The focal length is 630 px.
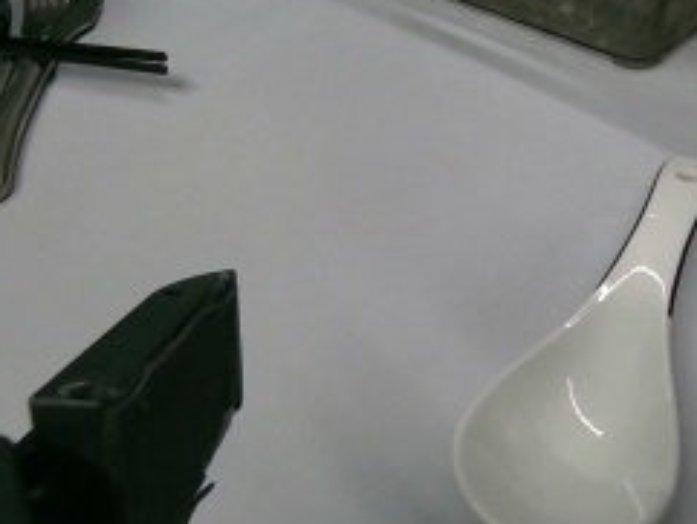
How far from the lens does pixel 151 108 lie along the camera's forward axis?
0.911 feet

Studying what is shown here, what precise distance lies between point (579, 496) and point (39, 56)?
30.7 centimetres

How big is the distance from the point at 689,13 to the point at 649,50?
22 mm

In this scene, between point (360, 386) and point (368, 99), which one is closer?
point (360, 386)

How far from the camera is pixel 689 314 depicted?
5.93 inches

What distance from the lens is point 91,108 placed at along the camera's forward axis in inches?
11.36

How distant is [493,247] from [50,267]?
5.74 inches

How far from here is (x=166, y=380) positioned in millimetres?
72

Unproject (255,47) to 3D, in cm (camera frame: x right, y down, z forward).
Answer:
(-4.2, -9.9, 29.5)

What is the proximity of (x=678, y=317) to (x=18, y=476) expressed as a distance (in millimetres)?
145

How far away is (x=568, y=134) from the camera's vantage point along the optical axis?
8.09 inches

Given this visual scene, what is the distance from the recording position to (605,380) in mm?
133

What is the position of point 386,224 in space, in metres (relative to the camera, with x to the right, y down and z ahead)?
(0.012, -0.012, 0.197)

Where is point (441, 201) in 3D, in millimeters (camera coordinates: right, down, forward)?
(30, -19, 198)

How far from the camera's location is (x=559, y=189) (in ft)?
0.621

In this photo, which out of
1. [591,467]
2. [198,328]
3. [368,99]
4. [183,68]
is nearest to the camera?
[198,328]

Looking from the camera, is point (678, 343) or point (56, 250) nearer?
point (678, 343)

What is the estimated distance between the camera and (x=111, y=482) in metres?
0.065

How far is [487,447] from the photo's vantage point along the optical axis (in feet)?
0.406

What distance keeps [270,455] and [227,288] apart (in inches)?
3.00

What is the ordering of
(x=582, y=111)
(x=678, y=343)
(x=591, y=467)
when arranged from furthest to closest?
1. (x=582, y=111)
2. (x=678, y=343)
3. (x=591, y=467)

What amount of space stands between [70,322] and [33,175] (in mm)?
90

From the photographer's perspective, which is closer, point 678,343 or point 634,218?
point 678,343
